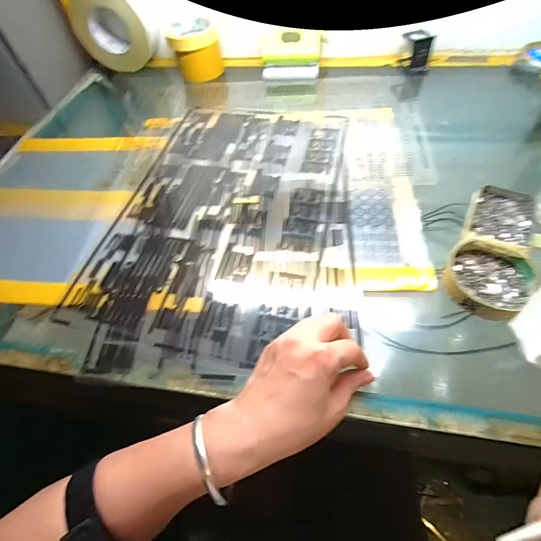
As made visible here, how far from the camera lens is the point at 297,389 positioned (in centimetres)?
21.9

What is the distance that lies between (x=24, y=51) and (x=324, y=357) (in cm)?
107.2

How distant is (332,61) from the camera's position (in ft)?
2.047

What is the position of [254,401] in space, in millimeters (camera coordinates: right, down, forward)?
(-12, 93, 228)

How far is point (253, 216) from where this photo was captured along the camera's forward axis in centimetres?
40.1

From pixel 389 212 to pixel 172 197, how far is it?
0.929ft

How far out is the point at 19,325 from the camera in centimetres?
53.7

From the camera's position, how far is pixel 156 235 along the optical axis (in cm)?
39.7

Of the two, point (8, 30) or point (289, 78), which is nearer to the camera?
point (289, 78)

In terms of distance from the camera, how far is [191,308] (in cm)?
33.6

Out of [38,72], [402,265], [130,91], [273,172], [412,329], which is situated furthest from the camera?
[38,72]

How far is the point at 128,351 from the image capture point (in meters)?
0.318

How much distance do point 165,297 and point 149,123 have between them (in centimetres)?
34.1

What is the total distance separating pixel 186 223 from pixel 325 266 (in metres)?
0.182

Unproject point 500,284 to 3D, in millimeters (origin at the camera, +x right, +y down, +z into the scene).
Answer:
(228, 14, 318)

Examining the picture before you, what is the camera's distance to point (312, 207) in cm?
40.5

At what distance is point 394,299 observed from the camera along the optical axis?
64.7cm

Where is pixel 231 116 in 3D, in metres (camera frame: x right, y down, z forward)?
(-0.065, -0.255, 0.534)

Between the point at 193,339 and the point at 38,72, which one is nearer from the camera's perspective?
the point at 193,339

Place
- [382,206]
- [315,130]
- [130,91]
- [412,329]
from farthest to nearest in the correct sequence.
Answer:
[130,91] → [412,329] → [315,130] → [382,206]

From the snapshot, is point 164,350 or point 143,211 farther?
point 143,211

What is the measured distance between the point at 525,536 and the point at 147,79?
0.868 m

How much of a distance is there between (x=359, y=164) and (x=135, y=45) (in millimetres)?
528
